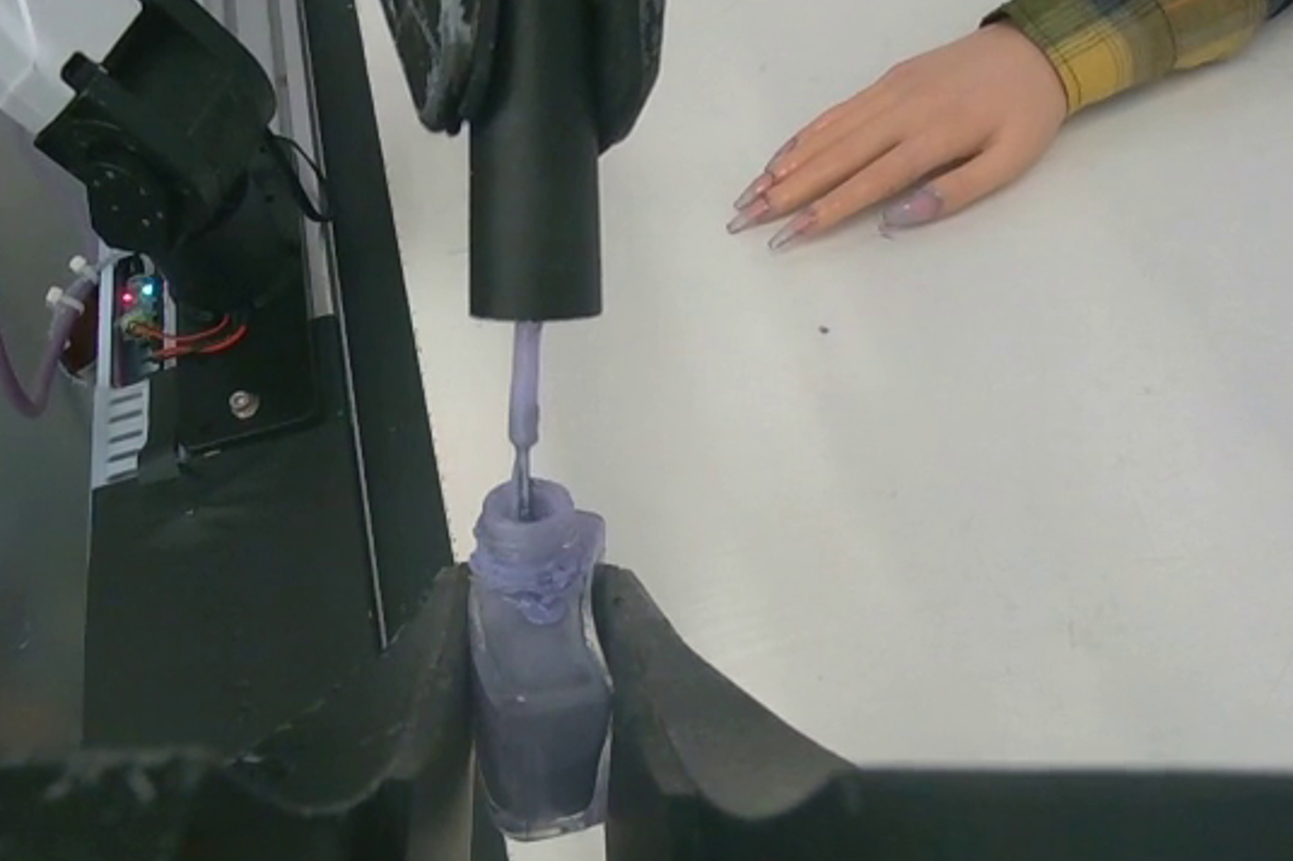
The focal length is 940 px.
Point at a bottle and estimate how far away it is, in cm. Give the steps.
Location: (539, 664)
Endpoints: (532, 481), (548, 835)
Size in pixels = sqrt((548 - 532)^2 + (835 - 481)^2) = 354 px
Real size ≈ 4.4 cm
Depth = focal length * real size / size in pixels = 940 * 4.4 / 354 = 11.7 cm
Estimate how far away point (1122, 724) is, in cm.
33.5
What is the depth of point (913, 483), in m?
0.391
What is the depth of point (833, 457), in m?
0.403
